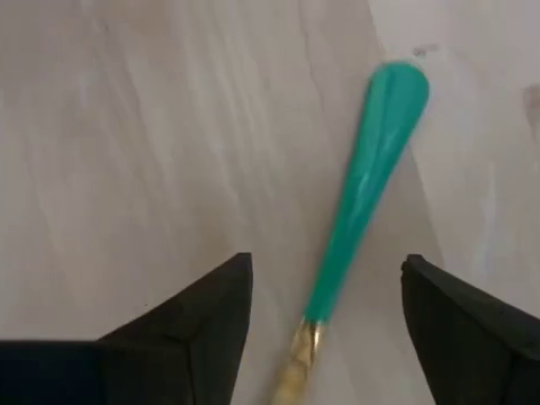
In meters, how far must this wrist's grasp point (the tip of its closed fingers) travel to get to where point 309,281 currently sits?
0.029

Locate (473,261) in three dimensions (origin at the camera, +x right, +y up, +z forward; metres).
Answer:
(0.077, -0.022, 0.131)

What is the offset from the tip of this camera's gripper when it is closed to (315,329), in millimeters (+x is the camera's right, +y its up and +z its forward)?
(0, -29, 27)

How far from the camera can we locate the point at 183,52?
135 mm

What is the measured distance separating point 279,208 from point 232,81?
0.050 metres

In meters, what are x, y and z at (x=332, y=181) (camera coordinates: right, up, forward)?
(0.023, 0.008, 0.133)

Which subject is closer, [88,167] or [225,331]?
[225,331]

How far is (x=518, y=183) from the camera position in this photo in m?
0.130

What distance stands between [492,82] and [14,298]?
0.645 ft

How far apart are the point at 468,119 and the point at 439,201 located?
3.3 centimetres

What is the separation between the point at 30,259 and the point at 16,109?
56 millimetres

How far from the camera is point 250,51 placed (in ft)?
0.438

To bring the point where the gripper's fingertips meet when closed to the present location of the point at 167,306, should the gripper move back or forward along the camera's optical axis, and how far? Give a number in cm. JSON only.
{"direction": "back", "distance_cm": 3.8}

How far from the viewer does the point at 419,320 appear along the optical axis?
0.090 metres

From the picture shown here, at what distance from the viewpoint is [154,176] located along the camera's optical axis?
0.449ft

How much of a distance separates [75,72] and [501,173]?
163 millimetres

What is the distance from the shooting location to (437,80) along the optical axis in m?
0.130

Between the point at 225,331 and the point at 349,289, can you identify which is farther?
the point at 349,289

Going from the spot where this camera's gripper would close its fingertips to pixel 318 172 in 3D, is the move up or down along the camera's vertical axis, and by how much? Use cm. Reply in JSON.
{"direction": "up", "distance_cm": 3.0}

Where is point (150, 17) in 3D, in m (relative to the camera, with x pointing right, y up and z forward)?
(-0.044, 0.068, 0.135)

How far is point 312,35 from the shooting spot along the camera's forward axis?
13.2 centimetres

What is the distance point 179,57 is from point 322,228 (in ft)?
0.269

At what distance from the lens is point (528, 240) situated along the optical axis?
0.130m

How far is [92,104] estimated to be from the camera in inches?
5.40
